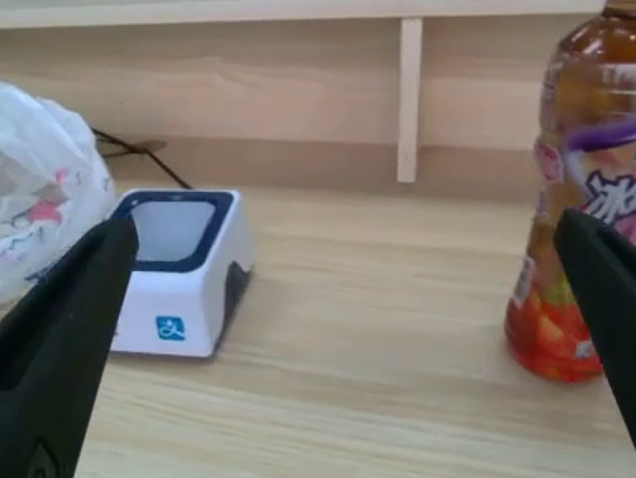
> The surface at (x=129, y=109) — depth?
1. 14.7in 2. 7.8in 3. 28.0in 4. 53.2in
3.
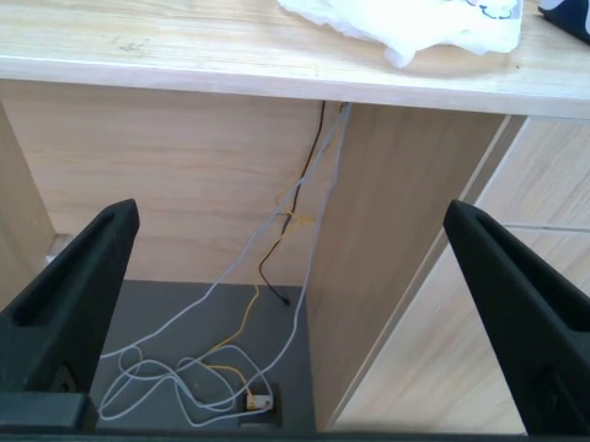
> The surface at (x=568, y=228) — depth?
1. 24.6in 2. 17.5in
2.
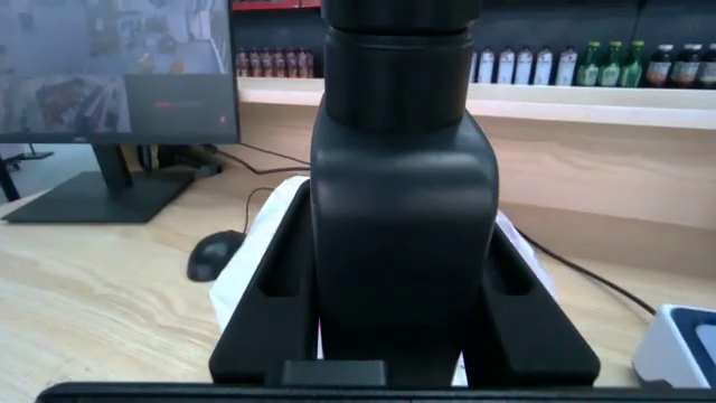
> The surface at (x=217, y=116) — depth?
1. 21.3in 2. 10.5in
1.
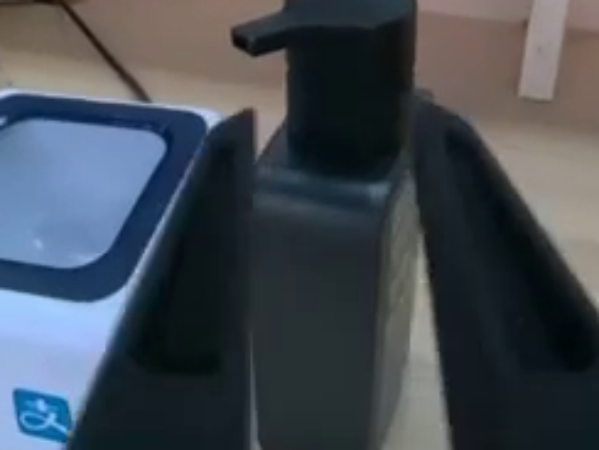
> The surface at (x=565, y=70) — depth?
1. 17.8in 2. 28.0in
1.
